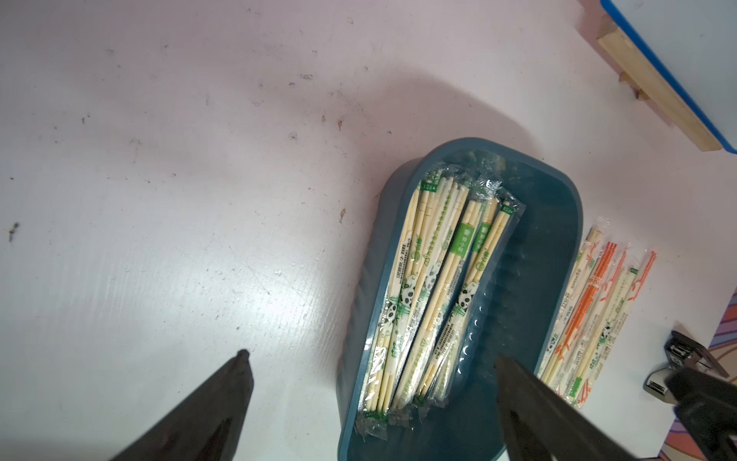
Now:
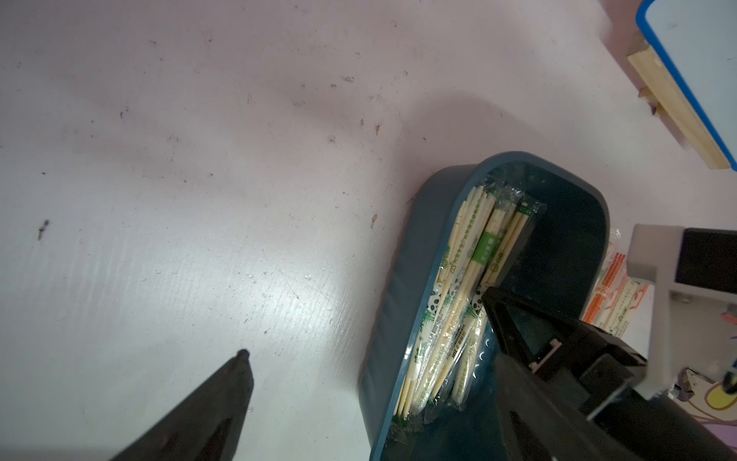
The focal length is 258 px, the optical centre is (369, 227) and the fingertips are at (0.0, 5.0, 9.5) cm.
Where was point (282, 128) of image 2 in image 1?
[242, 127]
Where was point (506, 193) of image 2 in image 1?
[480, 185]
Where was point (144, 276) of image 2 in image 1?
[114, 274]
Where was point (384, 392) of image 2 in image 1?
[350, 386]
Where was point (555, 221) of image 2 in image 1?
[533, 211]
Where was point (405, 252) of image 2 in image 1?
[372, 245]
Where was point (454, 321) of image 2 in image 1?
[435, 316]
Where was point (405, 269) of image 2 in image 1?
[371, 261]
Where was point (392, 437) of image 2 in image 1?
[371, 433]
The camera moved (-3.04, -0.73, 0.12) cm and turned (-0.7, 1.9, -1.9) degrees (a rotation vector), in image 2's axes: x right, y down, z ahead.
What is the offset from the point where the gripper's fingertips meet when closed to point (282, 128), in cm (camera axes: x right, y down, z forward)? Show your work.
In image 1: (242, 127)
Lens distortion: small
Corrected for the turn = (242, 127) rotated by (0.7, -1.9, 1.9) degrees = (234, 117)
Disparity in x = 234 - 282 = -48 px
Pixels from centre = 234 - 369 = -135 px
Depth = (focal length * move right - pixels from centre * move ahead) / disparity = (258 * (-3.04) - (-135) * 0.12) / (-48) = (-784.32 - (-16.2)) / (-48) = -768.12 / (-48) = 16.0 cm
Right of the camera ≈ -5.4 cm
Down from the camera ≈ -5.8 cm
From the fingertips = (right, down, depth) - fingertips = (-5.4, -5.8, 16.0) - (0.0, 5.0, 9.5) = (-5.4, -10.8, 6.5) cm
Between the fingers? no
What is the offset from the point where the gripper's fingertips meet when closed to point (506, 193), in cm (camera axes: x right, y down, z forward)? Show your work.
In image 1: (480, 185)
Lens distortion: small
Corrected for the turn = (480, 185) rotated by (0.7, -1.9, 1.9) degrees = (472, 186)
Disparity in x = 472 - 506 = -34 px
Pixels from centre = 472 - 369 = 103 px
Depth = (focal length * move right - pixels from centre * move ahead) / disparity = (258 * (-3.04) - 103 * 0.12) / (-34) = (-784.32 - 12.36) / (-34) = -796.68 / (-34) = 23.4 cm
Right of the camera ≈ 12.5 cm
Down from the camera ≈ -2.9 cm
From the fingertips = (right, down, depth) - fingertips = (12.5, -2.9, 23.4) - (0.0, 5.0, 9.5) = (12.5, -7.9, 13.9) cm
Between the fingers? no
